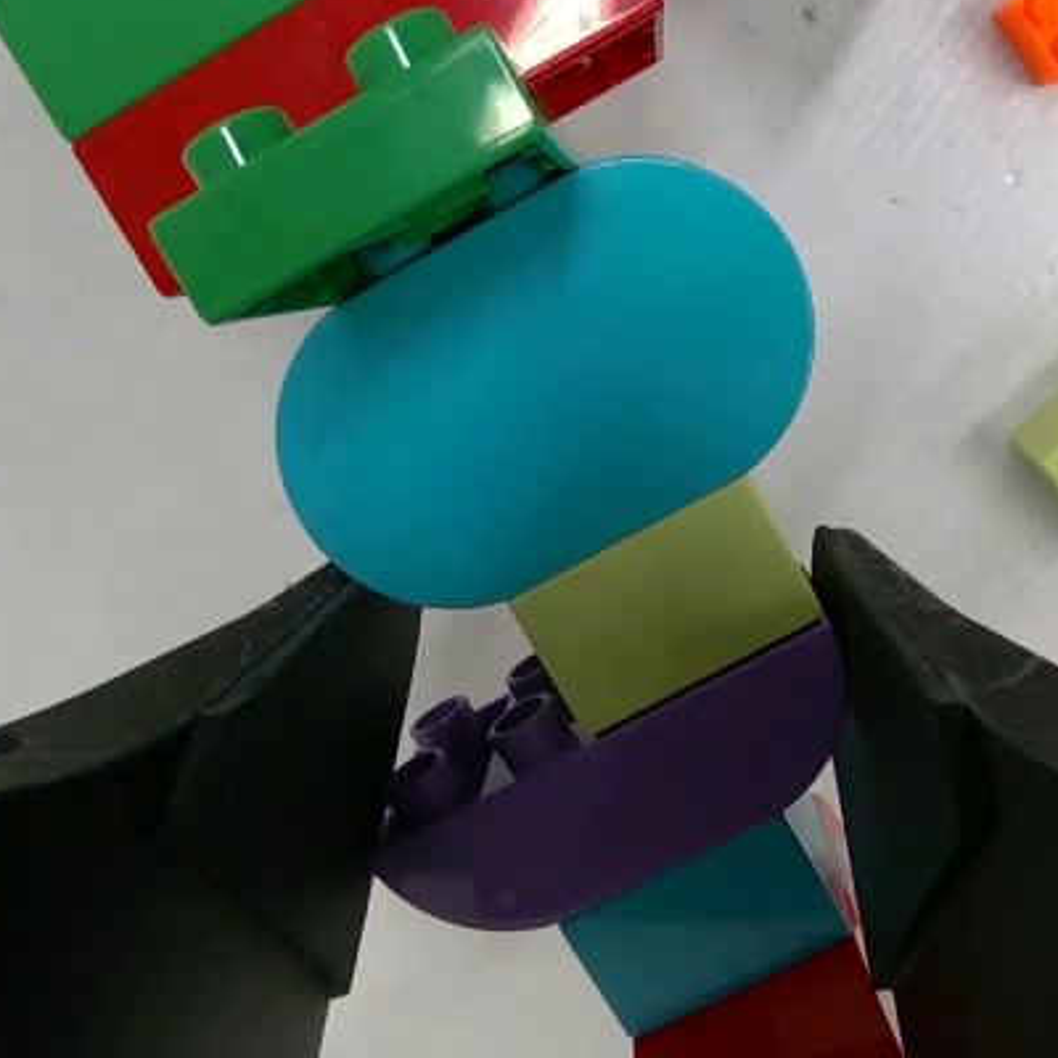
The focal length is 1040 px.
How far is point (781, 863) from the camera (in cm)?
12.5
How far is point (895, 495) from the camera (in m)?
0.201
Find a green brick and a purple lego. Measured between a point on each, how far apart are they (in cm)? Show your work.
Green brick: at (681, 601), depth ≈ 11.8 cm
Purple lego: at (604, 813), depth ≈ 12.1 cm
Difference across the image ≈ 2.7 cm
Depth difference = 12.1 - 11.8 = 0.3 cm
Total distance = √(difference across the image² + depth difference²) = √(2.7² + 0.3²) = 2.7 cm
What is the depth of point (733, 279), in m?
0.112
